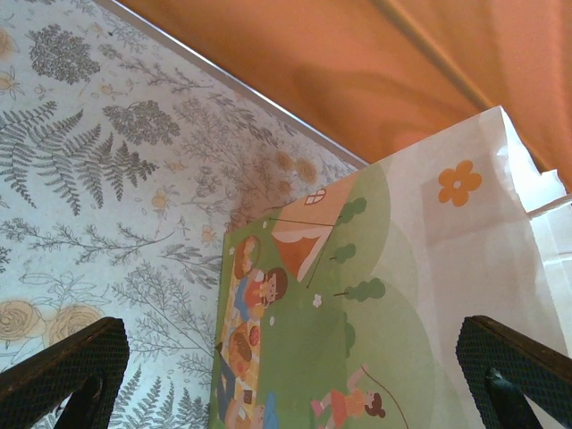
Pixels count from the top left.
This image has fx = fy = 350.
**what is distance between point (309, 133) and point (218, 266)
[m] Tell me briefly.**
A straight line from point (309, 133) to point (218, 266) would be 0.270 m long.

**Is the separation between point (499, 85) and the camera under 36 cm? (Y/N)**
N.

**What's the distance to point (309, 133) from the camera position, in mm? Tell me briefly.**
Point (309, 133) has a depth from the camera of 529 mm.

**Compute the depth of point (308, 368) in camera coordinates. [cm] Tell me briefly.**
The camera sees point (308, 368) at a depth of 22.2 cm.

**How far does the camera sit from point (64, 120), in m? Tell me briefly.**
Seen from the camera, point (64, 120) lies at a depth of 0.303 m.

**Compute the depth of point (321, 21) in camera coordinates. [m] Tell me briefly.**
The distance between the lens and point (321, 21) is 0.415 m.

